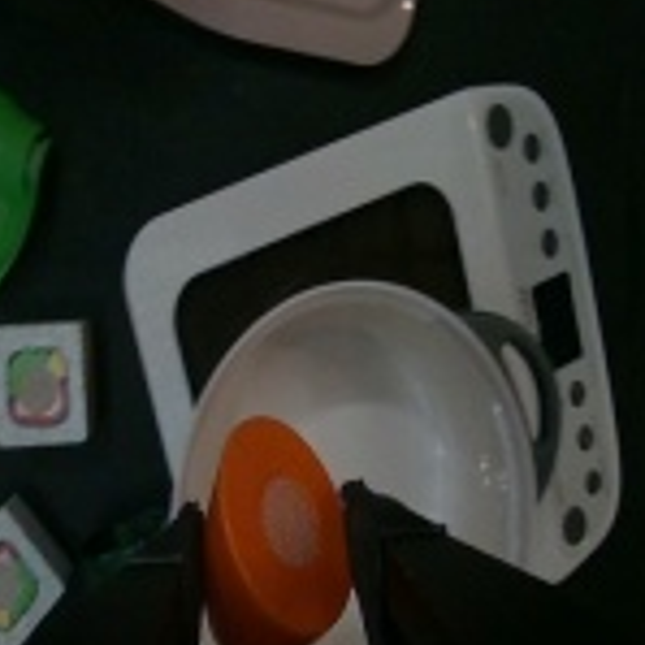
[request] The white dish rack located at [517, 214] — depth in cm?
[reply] 28.8 cm
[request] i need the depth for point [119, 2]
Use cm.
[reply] 27.3 cm
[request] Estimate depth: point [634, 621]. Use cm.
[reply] 31.2 cm
